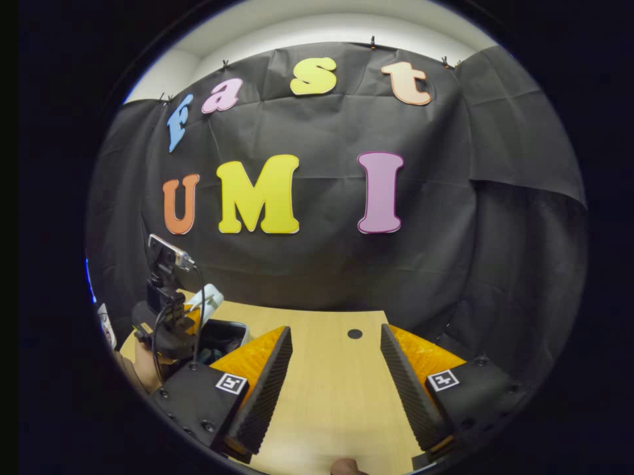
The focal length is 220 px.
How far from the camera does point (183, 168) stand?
0.854 metres

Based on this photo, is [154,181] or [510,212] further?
[154,181]

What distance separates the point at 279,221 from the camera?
0.814 meters

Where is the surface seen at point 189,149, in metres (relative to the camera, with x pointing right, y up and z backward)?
(-0.616, 0.496, -0.833)

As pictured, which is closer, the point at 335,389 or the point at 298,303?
the point at 335,389

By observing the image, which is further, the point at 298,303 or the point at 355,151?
the point at 298,303

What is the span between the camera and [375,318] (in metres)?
0.845

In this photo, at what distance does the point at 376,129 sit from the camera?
2.313 ft

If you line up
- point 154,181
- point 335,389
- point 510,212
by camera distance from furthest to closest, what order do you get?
point 154,181
point 510,212
point 335,389

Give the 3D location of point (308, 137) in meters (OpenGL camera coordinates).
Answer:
(-0.038, 0.431, -0.743)

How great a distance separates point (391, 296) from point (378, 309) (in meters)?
0.094

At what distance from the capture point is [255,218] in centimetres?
82.6

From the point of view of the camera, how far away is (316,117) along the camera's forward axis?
73.2 centimetres

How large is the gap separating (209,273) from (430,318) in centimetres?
110.3

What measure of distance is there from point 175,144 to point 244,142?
1.474 ft

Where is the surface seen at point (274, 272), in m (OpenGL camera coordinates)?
(-0.175, -0.160, -0.868)

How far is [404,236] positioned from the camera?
0.791 metres

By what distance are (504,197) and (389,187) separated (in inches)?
19.90

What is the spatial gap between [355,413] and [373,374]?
0.177 m

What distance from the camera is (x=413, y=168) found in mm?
715

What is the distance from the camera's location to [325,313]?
888 millimetres

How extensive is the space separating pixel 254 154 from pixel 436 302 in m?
1.079

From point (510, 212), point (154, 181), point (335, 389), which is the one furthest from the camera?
point (154, 181)
